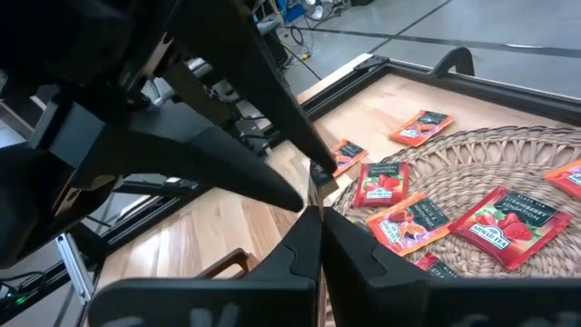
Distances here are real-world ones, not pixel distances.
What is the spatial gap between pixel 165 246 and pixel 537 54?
2290 millimetres

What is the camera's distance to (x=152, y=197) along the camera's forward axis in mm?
690

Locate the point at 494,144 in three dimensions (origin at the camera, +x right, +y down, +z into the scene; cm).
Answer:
(24.7, -2.5, 35.6)

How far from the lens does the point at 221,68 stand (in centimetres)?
9.5

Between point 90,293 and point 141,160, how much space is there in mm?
573

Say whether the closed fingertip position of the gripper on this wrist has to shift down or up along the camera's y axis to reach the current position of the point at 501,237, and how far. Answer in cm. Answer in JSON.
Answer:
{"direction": "down", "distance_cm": 4.6}

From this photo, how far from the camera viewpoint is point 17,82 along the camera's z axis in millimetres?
90

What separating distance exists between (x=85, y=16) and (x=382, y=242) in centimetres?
31.4

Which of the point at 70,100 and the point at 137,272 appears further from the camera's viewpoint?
the point at 137,272

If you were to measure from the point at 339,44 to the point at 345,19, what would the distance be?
953 millimetres

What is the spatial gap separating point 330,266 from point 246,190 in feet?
0.15

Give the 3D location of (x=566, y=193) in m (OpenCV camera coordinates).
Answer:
(0.256, 0.026, 0.273)

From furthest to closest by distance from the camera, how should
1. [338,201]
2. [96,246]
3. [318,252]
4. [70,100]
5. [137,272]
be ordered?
[96,246] → [137,272] → [338,201] → [70,100] → [318,252]

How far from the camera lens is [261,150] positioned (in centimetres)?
59.7

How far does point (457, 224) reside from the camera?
0.29 m

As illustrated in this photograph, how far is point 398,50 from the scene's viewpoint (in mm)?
2706

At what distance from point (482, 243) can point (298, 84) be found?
117.33 inches

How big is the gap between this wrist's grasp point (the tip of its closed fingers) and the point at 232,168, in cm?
3.7

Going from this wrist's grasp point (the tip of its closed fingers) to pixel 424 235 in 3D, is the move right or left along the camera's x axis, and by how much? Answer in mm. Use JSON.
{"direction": "right", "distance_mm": 127}

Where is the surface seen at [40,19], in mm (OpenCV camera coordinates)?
(-71, -41, 83)

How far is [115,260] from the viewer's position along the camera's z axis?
584 millimetres

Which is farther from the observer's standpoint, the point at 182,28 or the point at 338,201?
the point at 338,201

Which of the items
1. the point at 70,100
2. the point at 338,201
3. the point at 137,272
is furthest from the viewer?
the point at 137,272

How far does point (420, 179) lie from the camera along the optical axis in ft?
1.20

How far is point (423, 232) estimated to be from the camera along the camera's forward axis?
12.14 inches

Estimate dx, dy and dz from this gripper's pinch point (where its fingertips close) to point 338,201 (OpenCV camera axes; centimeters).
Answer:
(5.5, 3.1, 30.2)

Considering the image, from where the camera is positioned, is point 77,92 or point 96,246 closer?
point 77,92
